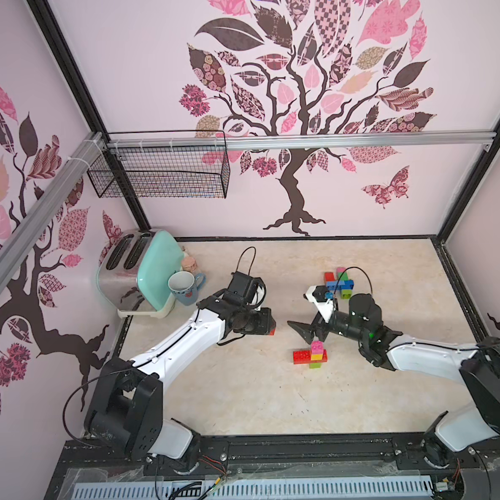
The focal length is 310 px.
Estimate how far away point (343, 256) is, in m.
1.179
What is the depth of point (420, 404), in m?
0.834
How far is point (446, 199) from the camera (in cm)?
118.2
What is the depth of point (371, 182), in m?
1.105
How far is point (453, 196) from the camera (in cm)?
115.4
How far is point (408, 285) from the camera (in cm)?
109.5
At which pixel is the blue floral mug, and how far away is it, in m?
(183, 283), 1.005 m
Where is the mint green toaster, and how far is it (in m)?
(150, 257), 0.927 m
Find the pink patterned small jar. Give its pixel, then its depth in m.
(189, 263), 1.015 m
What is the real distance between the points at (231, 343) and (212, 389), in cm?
23.4
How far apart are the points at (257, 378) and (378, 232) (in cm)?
75.6
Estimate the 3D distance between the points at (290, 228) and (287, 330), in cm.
44.6
